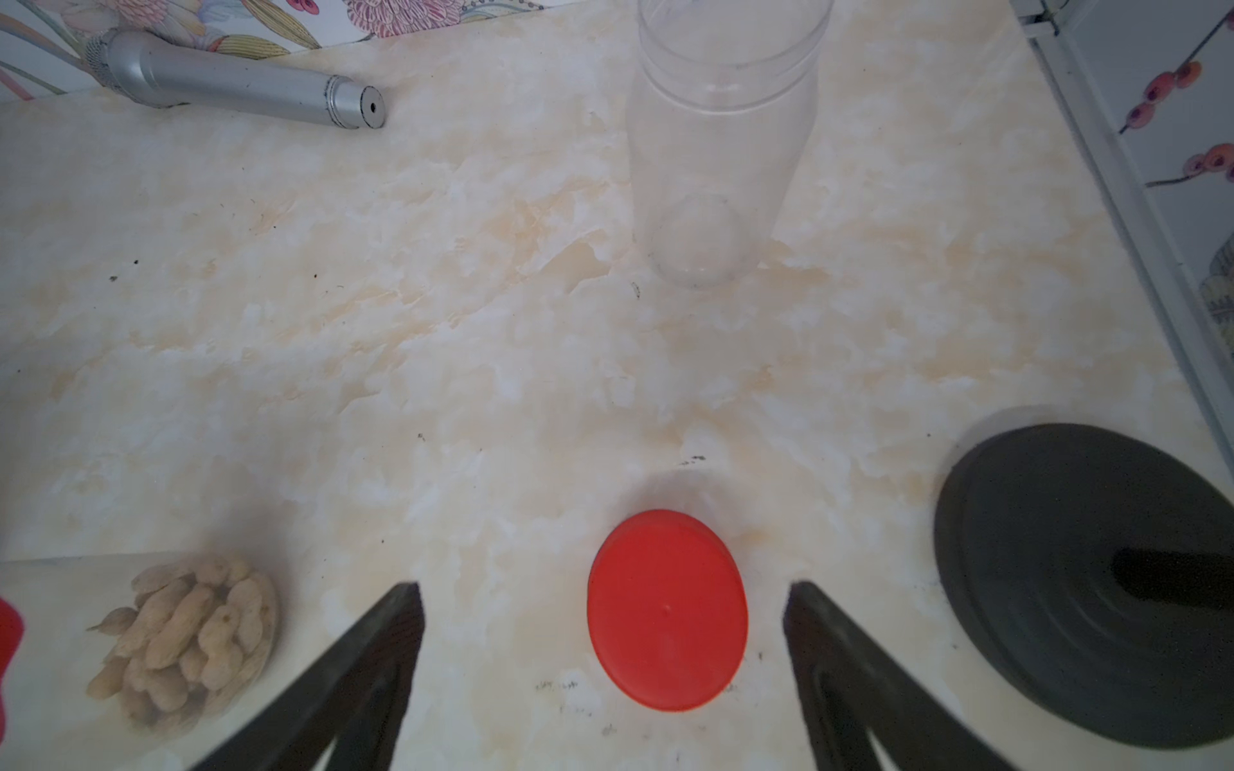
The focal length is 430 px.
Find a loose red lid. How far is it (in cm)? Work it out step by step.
Pixel: (666, 611)
Edge pixels: (587, 611), (747, 611)
Size in the image = 747 - 587 = 160 px
Physical size: about 6.5 cm
Distance = focal length * physical size / size in the image = 430 * 6.5 / 160 = 17.5 cm
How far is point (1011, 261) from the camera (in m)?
0.227
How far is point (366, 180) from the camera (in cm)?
30.2
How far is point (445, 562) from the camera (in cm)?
22.0
